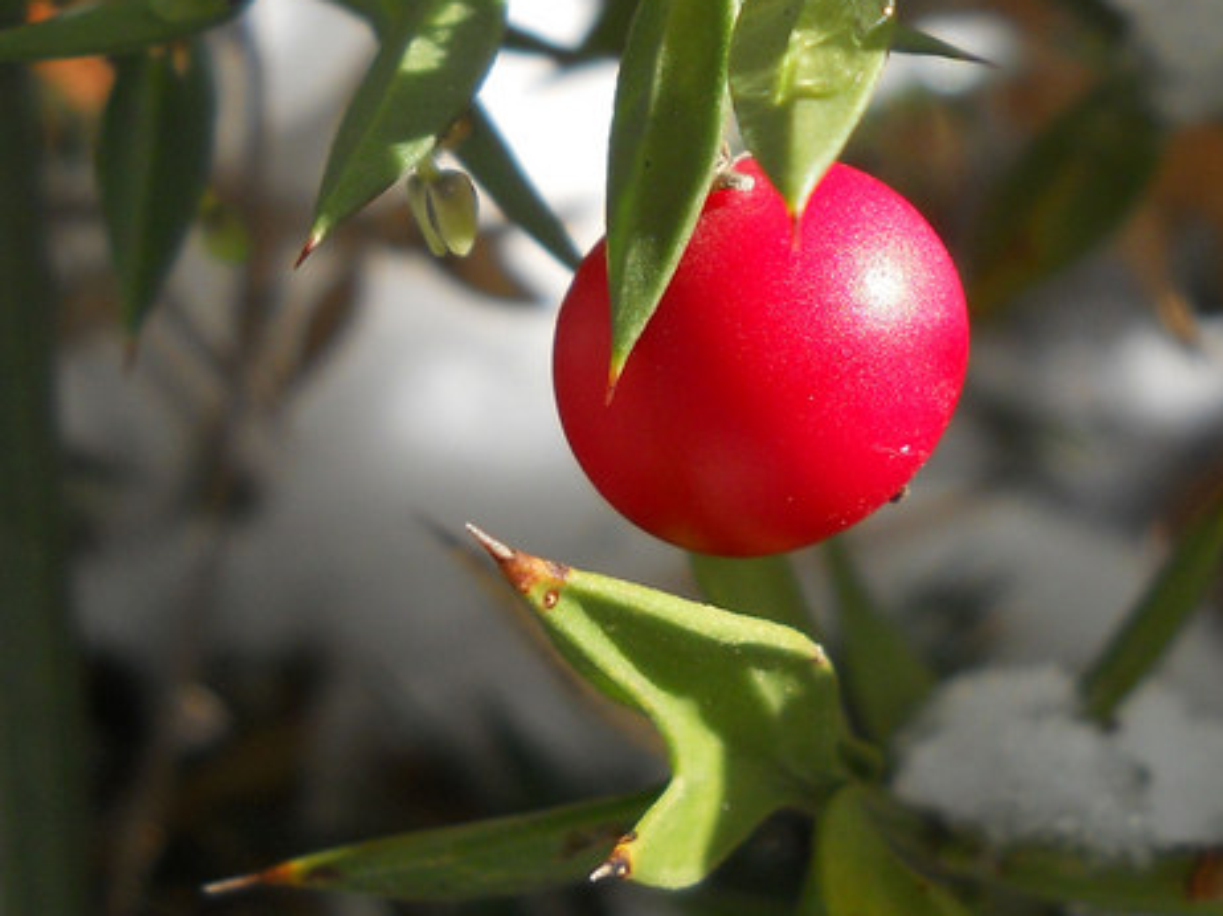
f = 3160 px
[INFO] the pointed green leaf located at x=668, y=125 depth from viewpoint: 0.086 metres
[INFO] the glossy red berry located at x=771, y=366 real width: 0.012 metres
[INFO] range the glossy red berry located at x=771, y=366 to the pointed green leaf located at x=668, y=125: 0.007 metres
